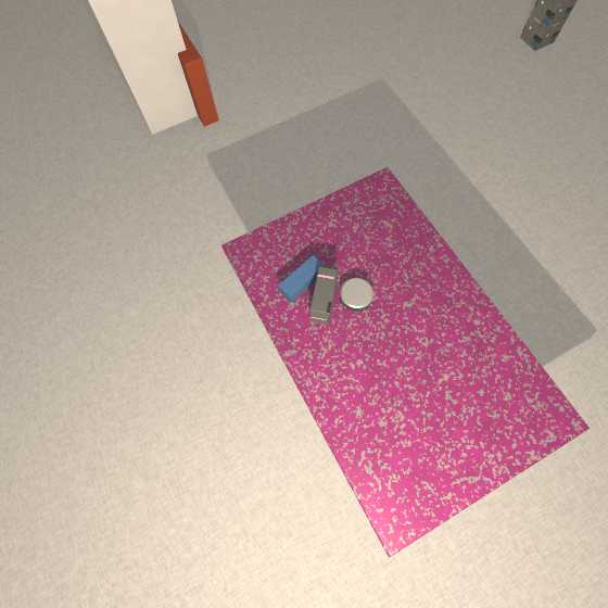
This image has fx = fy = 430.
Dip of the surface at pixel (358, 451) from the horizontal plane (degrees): 0
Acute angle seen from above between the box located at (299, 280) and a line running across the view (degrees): 44
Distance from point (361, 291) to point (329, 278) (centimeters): 10
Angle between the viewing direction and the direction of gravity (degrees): 22
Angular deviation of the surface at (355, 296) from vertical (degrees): 90
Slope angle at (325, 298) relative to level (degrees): 0
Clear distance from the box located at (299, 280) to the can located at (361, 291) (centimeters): 6
